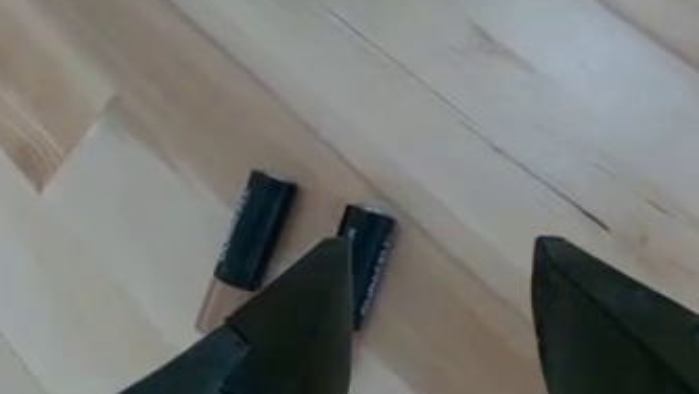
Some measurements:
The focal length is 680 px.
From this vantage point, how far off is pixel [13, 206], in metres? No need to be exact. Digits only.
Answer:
0.23
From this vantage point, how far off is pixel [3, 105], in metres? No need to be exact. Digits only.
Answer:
0.24
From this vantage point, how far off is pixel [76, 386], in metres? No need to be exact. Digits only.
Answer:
0.22
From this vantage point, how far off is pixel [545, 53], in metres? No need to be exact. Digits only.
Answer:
0.18
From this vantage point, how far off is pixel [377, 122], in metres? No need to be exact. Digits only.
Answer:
0.19
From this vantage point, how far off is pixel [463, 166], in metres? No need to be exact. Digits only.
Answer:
0.18
